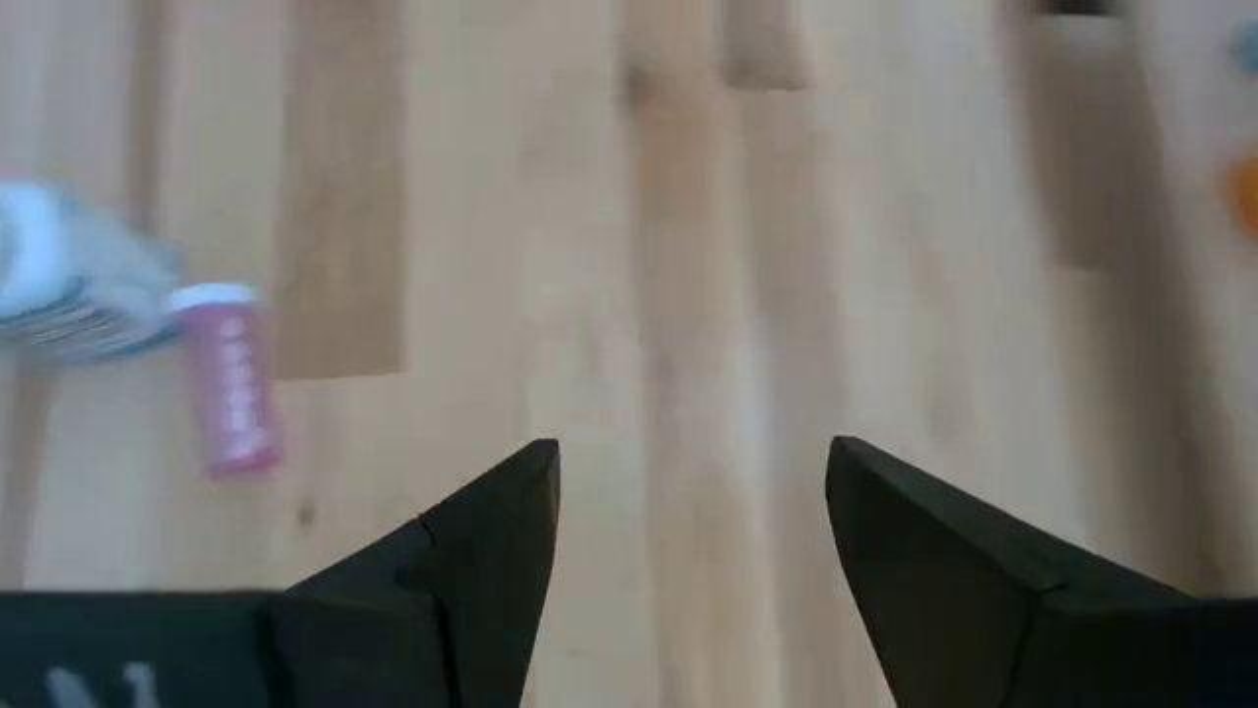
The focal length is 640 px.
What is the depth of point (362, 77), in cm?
25.5
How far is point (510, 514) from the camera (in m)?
0.078
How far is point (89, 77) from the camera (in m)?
0.244
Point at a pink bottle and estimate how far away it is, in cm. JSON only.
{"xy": [217, 305], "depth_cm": 22.4}
